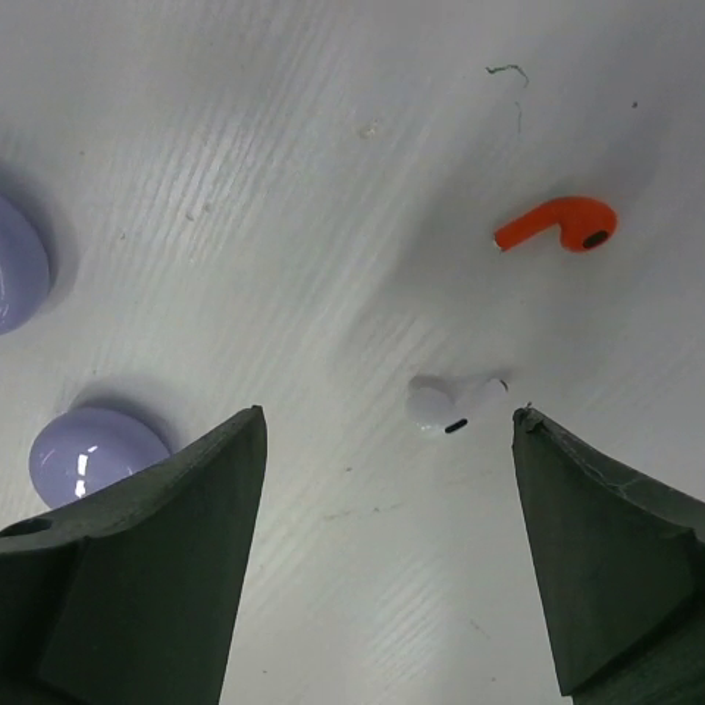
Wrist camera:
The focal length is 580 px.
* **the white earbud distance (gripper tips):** 4.4 centimetres
